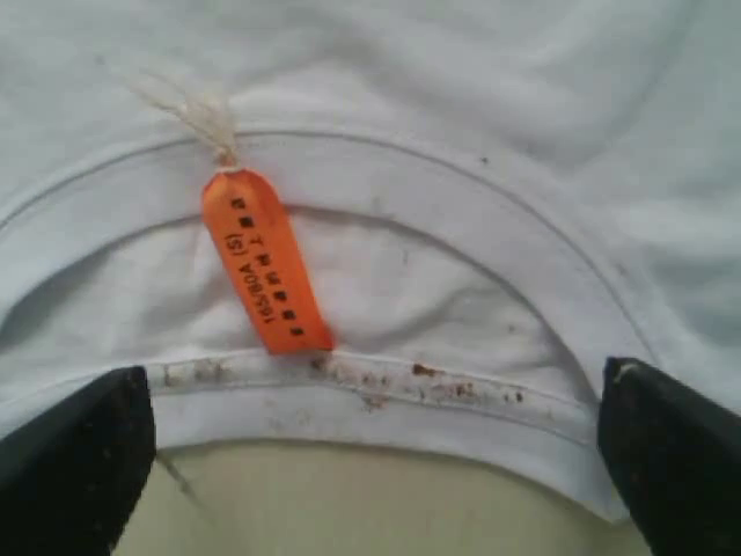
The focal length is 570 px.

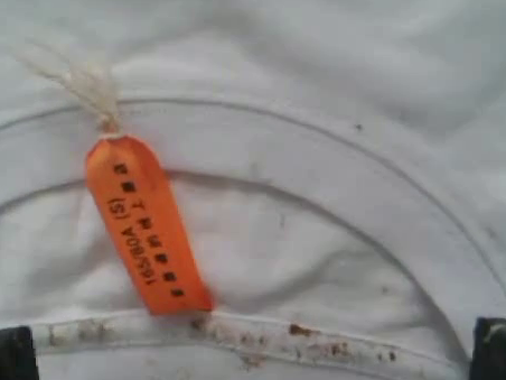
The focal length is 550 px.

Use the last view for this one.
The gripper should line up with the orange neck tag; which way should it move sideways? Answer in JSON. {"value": "left"}
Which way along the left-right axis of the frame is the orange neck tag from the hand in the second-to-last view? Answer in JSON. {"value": "left"}
